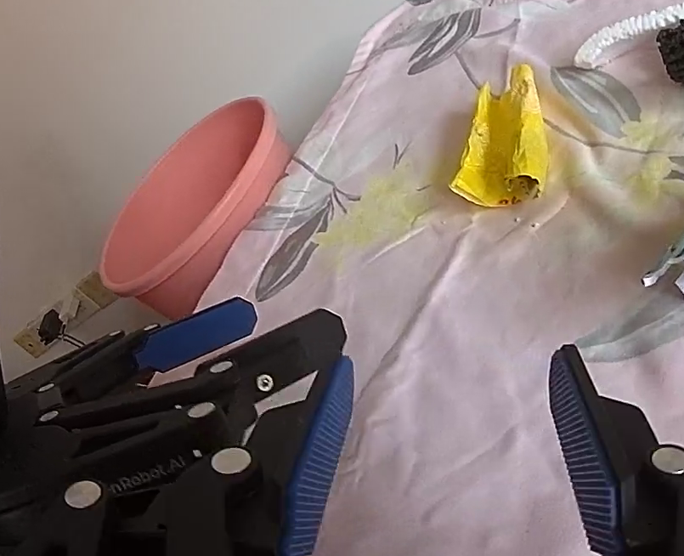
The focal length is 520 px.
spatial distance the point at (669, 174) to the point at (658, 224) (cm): 3.1
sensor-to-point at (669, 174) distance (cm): 20.6
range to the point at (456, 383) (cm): 21.5
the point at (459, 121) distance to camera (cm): 32.6
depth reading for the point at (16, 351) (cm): 125.8
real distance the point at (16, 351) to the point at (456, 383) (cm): 143.9
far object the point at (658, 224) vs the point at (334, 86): point at (334, 86)
